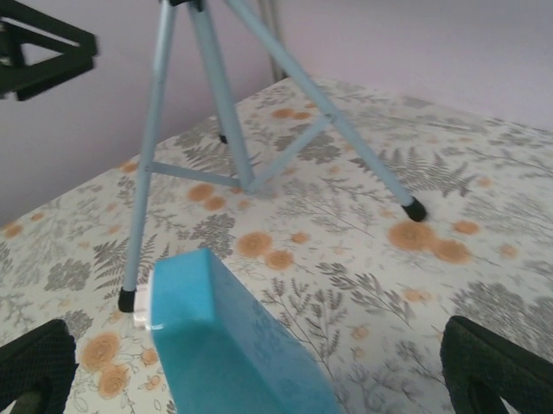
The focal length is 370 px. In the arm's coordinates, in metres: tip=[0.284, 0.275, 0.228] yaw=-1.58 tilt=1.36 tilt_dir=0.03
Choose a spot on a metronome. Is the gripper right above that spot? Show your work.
Metronome: at (231, 345)
Going straight down, the gripper lands: below the image
Error right in the image ~ -0.017 m
Error up in the image ~ 0.022 m
Image right, in the arm's axes = (cos(yaw), sin(yaw)) = (cos(-1.58), sin(-1.58)) = (-0.009, -1.000)
Image up, in the arm's axes = (-sin(yaw), cos(yaw)) = (1.000, -0.009)
Move = error right * image right + error up * image up = -0.017 * (-0.009, -1.000) + 0.022 * (1.000, -0.009) = (0.022, 0.017) m
New position = tip + move = (0.284, 0.275) + (0.022, 0.017) = (0.306, 0.292) m
Length of the move = sqrt(0.022**2 + 0.017**2) = 0.028 m
Lined up (within 0.02 m)? 0.028 >= 0.02, so no
